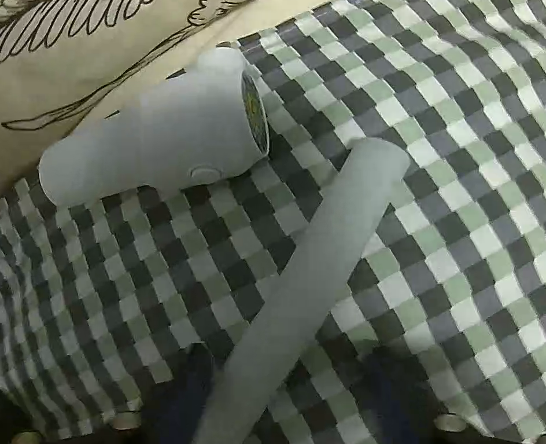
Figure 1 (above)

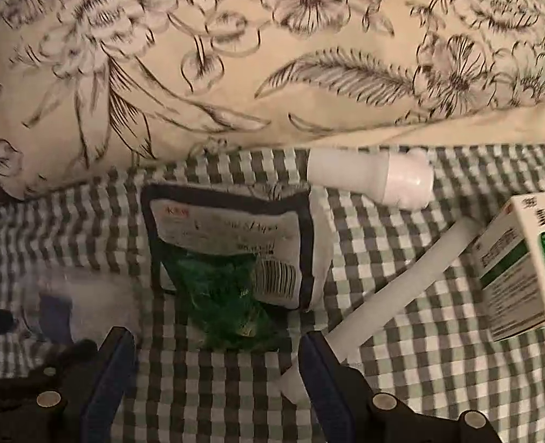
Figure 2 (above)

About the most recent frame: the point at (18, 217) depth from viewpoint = 26.0 cm
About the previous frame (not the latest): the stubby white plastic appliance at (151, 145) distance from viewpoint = 11.5 cm
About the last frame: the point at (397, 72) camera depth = 23.4 cm
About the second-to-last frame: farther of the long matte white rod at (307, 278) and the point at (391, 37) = The point at (391, 37)
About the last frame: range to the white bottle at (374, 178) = 22.7 cm
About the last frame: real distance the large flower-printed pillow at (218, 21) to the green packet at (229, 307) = 18.7 cm
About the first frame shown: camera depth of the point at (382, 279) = 12.0 cm
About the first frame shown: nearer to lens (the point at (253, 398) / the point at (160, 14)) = The point at (253, 398)
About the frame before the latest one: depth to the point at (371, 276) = 12.1 cm
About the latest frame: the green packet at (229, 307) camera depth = 18.2 cm
